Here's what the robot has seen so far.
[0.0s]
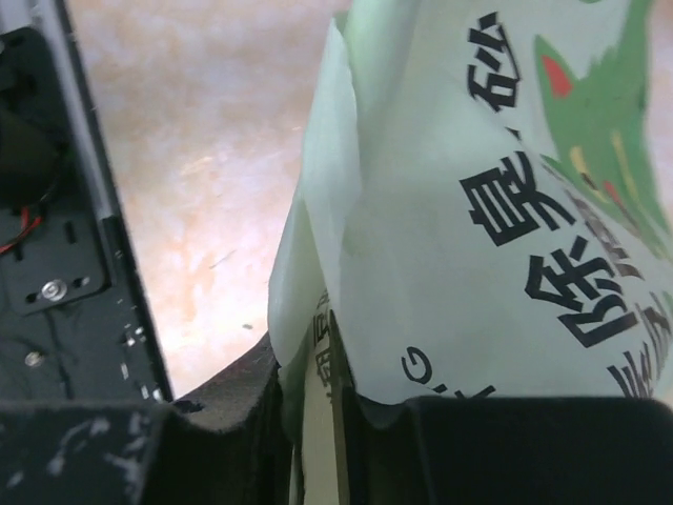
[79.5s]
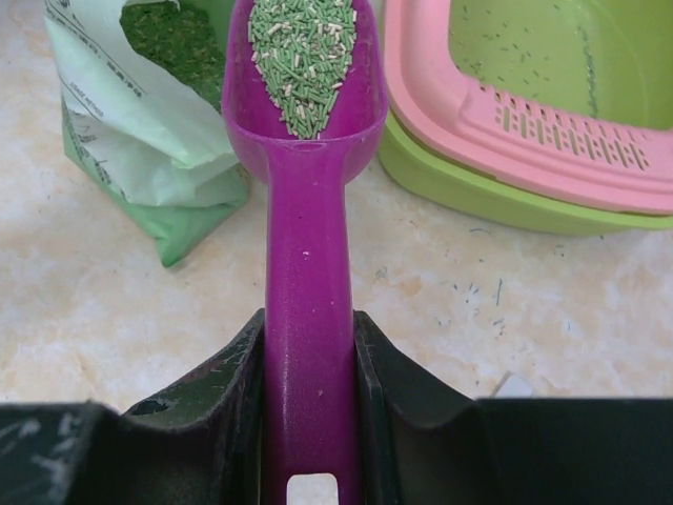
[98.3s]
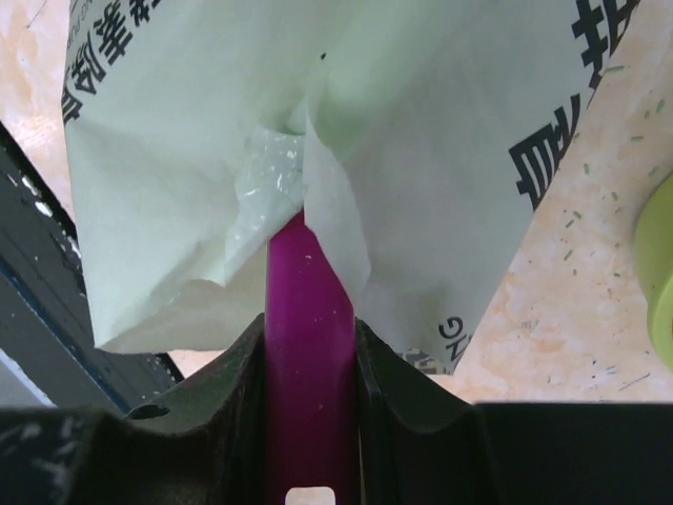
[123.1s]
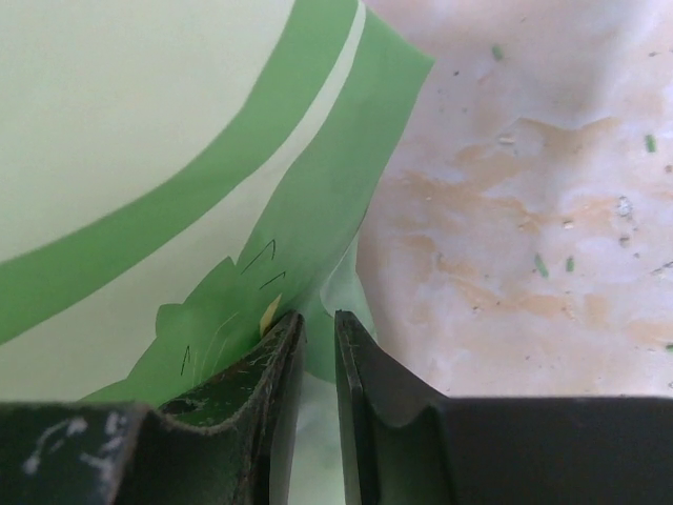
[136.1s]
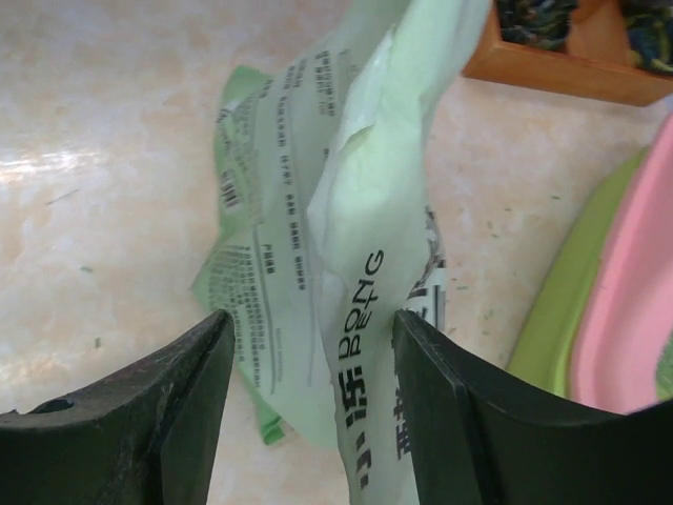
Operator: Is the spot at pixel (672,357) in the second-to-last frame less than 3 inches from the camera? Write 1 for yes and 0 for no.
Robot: 0
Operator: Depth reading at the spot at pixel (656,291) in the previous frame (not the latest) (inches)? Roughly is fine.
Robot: 5
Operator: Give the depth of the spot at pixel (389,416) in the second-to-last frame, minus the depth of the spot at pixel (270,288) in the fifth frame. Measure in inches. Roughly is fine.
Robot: -7
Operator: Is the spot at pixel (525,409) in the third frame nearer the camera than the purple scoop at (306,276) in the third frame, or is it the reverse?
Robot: spot at pixel (525,409) in the third frame
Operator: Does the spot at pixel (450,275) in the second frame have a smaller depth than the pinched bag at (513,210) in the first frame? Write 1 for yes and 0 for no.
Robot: 0
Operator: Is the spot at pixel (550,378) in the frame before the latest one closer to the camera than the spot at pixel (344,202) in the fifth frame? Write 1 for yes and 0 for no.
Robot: 0
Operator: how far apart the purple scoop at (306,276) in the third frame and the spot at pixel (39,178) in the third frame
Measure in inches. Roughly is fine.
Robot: 10
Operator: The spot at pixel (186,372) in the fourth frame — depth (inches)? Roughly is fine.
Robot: 5
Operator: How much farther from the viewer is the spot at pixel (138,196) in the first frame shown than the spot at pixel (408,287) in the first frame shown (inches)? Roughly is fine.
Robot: 9
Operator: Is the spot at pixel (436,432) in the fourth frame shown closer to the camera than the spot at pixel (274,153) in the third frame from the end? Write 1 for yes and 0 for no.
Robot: 1
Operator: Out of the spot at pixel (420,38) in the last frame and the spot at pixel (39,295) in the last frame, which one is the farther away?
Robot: spot at pixel (39,295) in the last frame
